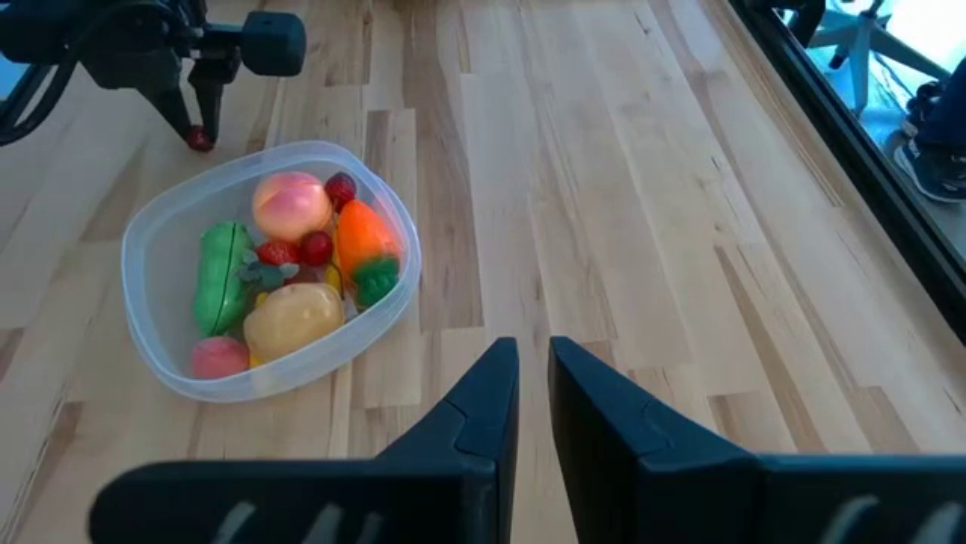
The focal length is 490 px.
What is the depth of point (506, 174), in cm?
41.1
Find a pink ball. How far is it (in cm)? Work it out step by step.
Pixel: (219, 354)
Edge pixels: (192, 358), (248, 358)
Apparent span = 248 - 192 = 56 px
Physical span ≈ 3.2 cm
Distance = focal length * physical span / apparent span = 490 * 3.2 / 56 = 28.0 cm
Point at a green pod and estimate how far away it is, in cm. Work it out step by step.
Pixel: (222, 292)
Edge pixels: (198, 276), (243, 282)
Apparent span = sqrt((243 - 198)^2 + (282 - 276)^2) = 45 px
Physical span ≈ 3.1 cm
Distance = focal length * physical span / apparent span = 490 * 3.1 / 45 = 33.8 cm
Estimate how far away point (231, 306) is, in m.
0.31
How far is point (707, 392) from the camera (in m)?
0.31
